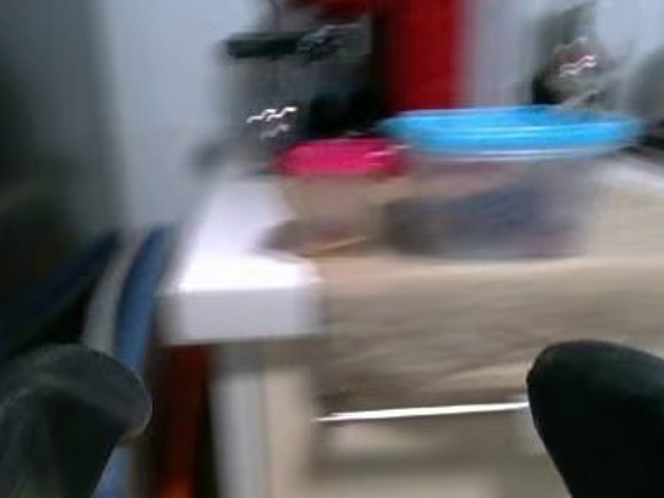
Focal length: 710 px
Operator: How far do you reckon pixel (x=432, y=363) is from pixel (x=486, y=373), in centimetres? Tell me briefly.
Robot: Just about 3.4 centimeters.
Operator: Which is closer: pixel (x=120, y=85), pixel (x=553, y=318)? Tell me briefly.
Robot: That's pixel (x=553, y=318).
Operator: Pixel (x=278, y=273) or pixel (x=123, y=396): which one is nearer the camera? Tell me briefly.
Robot: Should be pixel (x=123, y=396).
Operator: Determine whether pixel (x=189, y=323) is positioned at a distance of less than 84 centimeters from the camera.
Robot: Yes.
